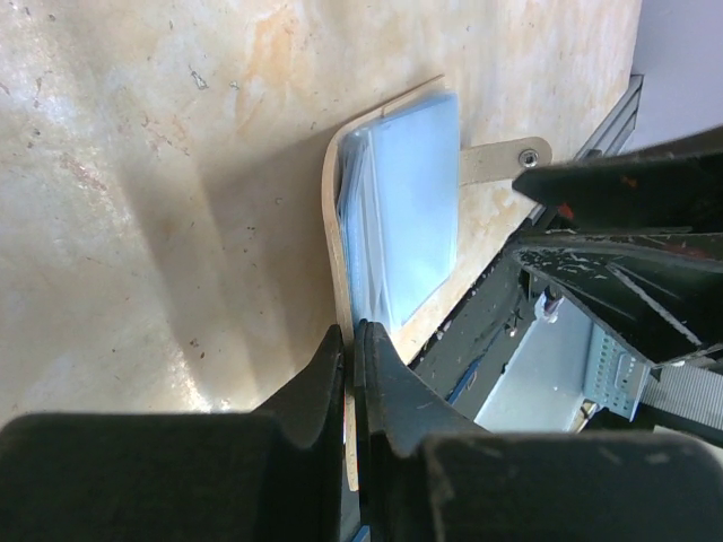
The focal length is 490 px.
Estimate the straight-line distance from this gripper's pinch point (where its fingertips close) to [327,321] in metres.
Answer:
0.05

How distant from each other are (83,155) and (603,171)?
189 millimetres

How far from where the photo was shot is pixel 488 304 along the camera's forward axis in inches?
13.98

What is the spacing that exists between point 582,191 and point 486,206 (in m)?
0.10

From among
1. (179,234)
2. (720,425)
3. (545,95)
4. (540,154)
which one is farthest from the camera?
(720,425)

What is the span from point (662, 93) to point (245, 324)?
2.222ft

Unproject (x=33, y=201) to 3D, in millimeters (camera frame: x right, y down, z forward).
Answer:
(-70, -15, 103)

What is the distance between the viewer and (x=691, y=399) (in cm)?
432.7

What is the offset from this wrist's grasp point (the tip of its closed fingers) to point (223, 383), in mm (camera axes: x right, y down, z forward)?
(-45, 18, 12)

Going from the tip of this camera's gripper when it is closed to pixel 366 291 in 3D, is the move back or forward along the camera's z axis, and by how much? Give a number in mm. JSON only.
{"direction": "forward", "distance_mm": 49}

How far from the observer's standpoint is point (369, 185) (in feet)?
0.62

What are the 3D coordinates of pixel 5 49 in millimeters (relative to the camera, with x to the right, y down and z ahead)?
(-69, -43, 92)

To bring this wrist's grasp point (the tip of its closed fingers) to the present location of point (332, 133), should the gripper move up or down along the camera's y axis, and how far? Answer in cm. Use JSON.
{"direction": "up", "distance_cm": 6.9}

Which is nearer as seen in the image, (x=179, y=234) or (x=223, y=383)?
(x=179, y=234)

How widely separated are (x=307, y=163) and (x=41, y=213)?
86mm

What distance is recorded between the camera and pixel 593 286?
0.20 metres

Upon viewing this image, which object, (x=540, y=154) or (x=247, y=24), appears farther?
(x=540, y=154)

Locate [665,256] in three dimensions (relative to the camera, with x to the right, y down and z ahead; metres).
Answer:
(0.104, -0.005, 0.167)

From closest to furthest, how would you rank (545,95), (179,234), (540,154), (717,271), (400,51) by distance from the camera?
(179,234) → (717,271) → (400,51) → (540,154) → (545,95)

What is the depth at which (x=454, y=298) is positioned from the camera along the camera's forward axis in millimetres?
306

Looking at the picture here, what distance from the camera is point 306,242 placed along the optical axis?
17.8 centimetres

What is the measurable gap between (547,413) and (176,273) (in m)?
0.62

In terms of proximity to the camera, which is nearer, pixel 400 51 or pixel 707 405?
pixel 400 51

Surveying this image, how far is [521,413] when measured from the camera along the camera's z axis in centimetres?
52.0

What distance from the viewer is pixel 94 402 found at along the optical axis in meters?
0.12

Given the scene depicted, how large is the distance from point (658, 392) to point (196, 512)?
5.32m

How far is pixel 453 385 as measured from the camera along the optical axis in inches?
13.22
